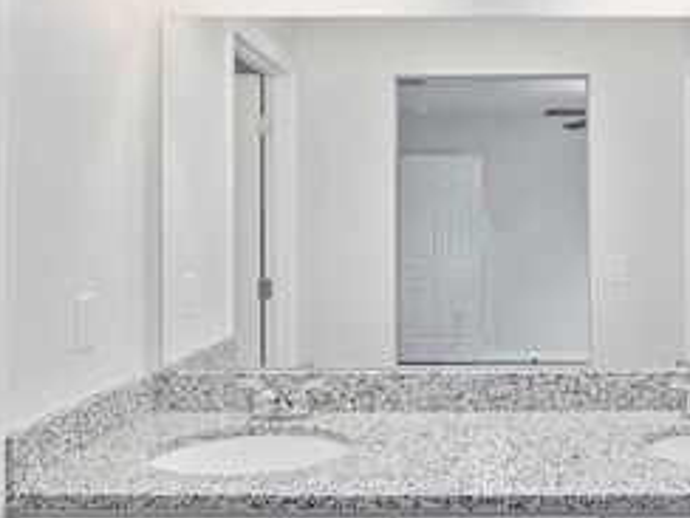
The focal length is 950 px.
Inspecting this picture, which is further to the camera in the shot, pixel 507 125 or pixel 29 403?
pixel 507 125

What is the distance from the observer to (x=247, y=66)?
7.93ft

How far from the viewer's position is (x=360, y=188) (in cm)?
237

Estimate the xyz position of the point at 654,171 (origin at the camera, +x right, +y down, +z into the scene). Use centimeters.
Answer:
(77, -22, 228)

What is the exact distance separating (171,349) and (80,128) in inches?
23.6

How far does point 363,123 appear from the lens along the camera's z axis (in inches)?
93.0

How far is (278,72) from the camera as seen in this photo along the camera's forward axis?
241 cm

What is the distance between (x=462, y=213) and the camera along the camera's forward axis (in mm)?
2316

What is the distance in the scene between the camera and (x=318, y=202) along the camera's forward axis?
7.89 feet

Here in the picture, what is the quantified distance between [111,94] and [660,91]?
1.29 meters

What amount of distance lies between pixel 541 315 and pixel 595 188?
342 millimetres

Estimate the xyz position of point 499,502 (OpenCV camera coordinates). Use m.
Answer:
(0.27, 0.43, 1.67)

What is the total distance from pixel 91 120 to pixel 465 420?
1.05 m

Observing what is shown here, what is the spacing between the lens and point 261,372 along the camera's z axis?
2.39 metres

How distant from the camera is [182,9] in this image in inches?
93.8

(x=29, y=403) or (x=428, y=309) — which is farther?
(x=428, y=309)

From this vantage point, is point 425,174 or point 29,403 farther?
point 425,174

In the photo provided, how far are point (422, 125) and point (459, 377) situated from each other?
0.62 metres

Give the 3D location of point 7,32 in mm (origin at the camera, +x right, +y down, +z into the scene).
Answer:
(-580, -400, 1774)

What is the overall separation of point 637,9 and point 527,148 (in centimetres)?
43

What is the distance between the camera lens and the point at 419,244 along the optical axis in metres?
2.34
